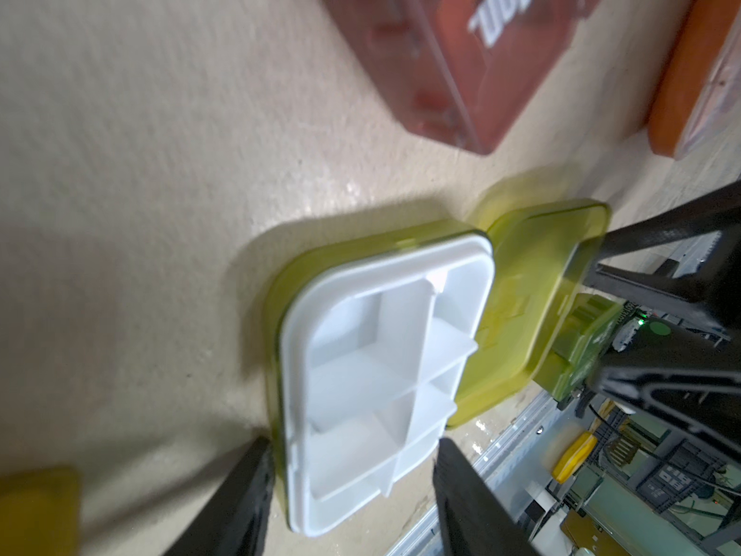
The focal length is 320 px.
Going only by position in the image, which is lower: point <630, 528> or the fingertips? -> point <630, 528>
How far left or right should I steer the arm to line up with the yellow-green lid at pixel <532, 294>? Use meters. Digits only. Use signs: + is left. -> -0.077
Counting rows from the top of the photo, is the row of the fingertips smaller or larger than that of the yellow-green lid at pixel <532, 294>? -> larger
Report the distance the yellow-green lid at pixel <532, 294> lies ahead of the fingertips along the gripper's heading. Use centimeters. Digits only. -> 5.7
